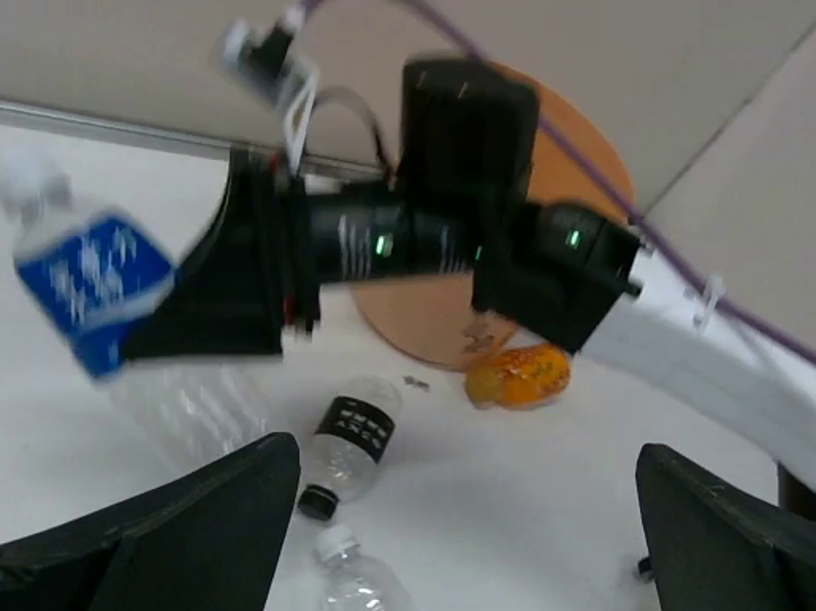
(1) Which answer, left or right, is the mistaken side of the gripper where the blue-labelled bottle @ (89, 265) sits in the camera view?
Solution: right
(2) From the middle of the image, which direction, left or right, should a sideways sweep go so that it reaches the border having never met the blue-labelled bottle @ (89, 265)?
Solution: right
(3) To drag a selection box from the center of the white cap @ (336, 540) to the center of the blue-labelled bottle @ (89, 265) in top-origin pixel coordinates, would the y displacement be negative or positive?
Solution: negative
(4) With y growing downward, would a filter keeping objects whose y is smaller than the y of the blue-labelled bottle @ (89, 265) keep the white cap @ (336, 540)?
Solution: no
